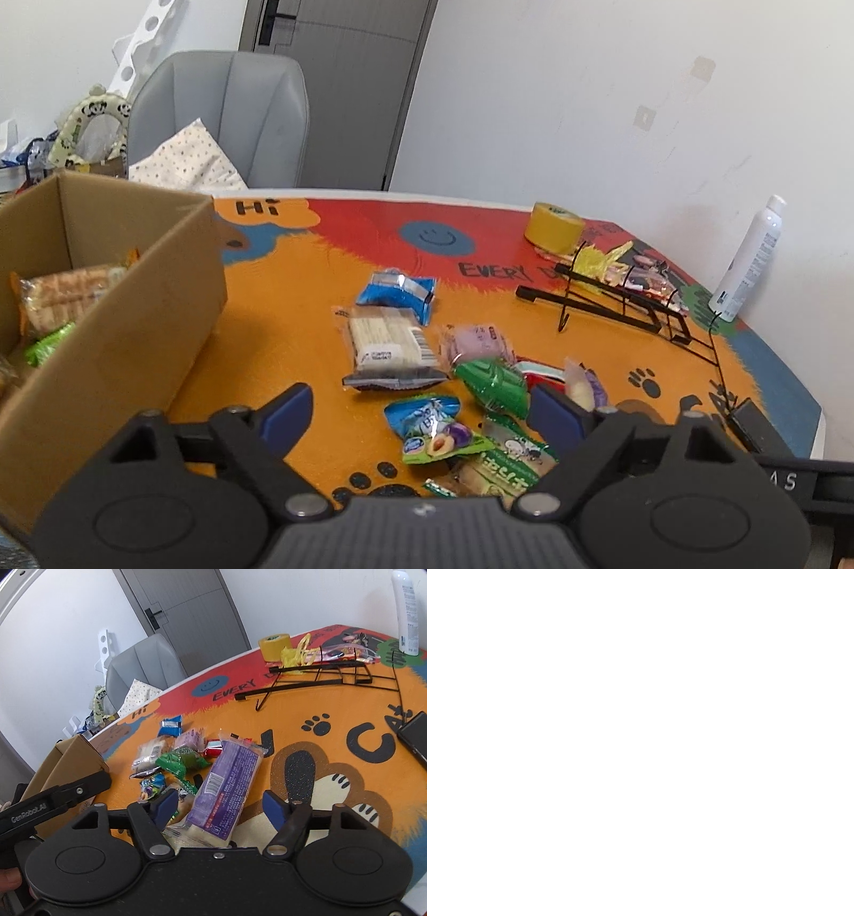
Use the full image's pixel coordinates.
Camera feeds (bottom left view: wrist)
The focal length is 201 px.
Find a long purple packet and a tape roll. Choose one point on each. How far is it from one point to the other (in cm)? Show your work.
Long purple packet: pixel (230, 783), depth ~ 19.7 cm
Tape roll: pixel (275, 645), depth ~ 40.7 cm
Difference in the image plane ~ 29.2 cm
Depth difference = 40.7 - 19.7 = 21.0 cm
Total distance = sqrt(difference in the image plane**2 + depth difference**2) = sqrt(29.2**2 + 21.0**2) = 36.0 cm
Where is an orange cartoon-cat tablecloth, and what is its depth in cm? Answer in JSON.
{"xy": [334, 708], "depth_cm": 25.6}
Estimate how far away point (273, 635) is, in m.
0.445
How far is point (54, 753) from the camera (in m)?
0.363
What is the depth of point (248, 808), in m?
0.204
